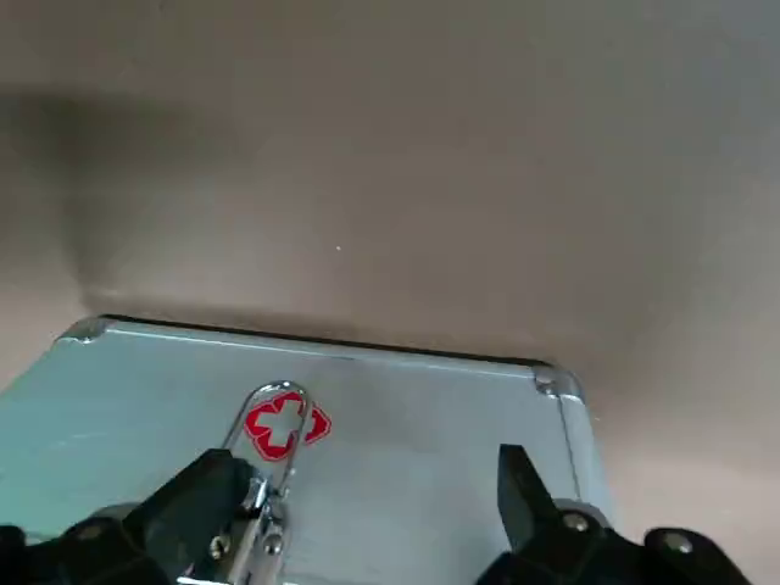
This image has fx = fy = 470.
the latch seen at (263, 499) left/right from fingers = left by 0.031 m
